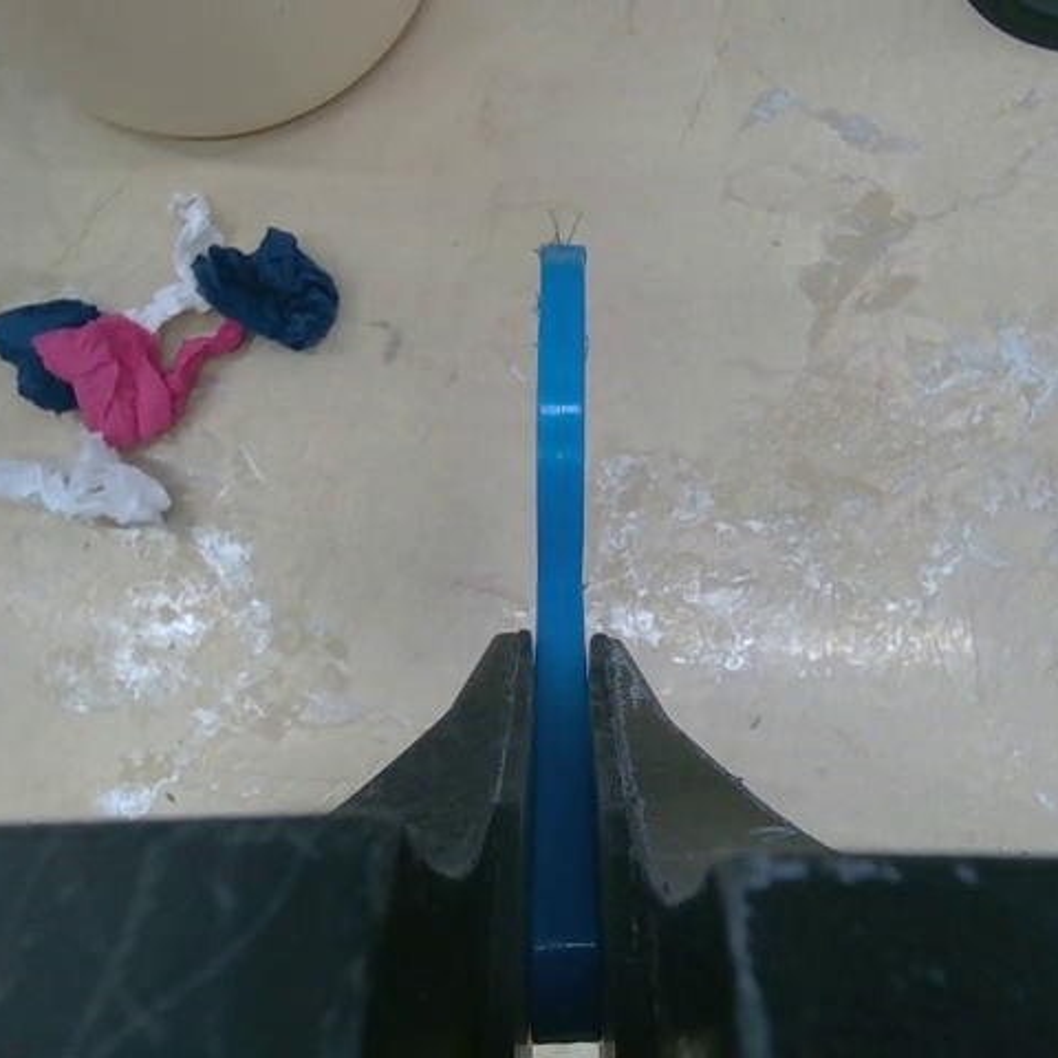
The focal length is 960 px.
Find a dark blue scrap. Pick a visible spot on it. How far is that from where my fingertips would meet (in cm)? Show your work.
Where the fingertips would meet: pixel (561, 712), depth ≈ 14.8 cm
Dark blue scrap: pixel (265, 287), depth ≈ 38.4 cm
Ahead = object depth − fingertip depth = 38.4 − 14.8 = 23.6 cm
Right of the fingertips ≈ -12.2 cm
Down from the fingertips ≈ -12.9 cm
Total distance = √(ahead² + right² + down²) = √(23.6² + (-12.2)² + (-12.9)²) = 29.5 cm
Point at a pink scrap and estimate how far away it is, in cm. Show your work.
Position in the image: (98, 353)
Edge pixels: (75, 395), (244, 343)
Apparent size = √((244 − 75)² + (395 − 343)²) = 177 px
Real size ≈ 6.7 cm
Distance = focal length × real size / apparent size = 960 × 6.7 / 177 = 36.3 cm
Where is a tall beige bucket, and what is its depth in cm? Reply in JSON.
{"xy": [181, 67], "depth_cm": 41.6}
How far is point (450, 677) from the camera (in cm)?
36.8
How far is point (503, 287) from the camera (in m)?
0.397
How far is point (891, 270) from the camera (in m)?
0.390
